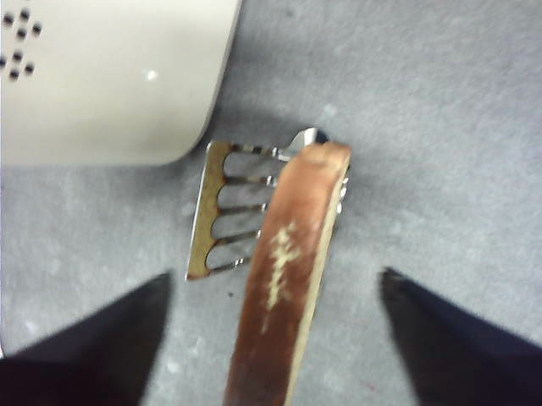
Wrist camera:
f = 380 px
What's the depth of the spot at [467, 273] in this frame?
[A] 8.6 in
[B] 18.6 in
A
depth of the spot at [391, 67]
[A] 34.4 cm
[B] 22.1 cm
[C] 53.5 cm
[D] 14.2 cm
B
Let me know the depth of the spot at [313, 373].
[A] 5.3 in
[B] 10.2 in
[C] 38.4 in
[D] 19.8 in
B
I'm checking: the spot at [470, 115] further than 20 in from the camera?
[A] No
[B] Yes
A
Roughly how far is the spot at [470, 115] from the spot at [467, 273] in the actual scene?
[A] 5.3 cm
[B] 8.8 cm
B
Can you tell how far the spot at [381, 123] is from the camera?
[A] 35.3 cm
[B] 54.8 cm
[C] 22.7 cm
C
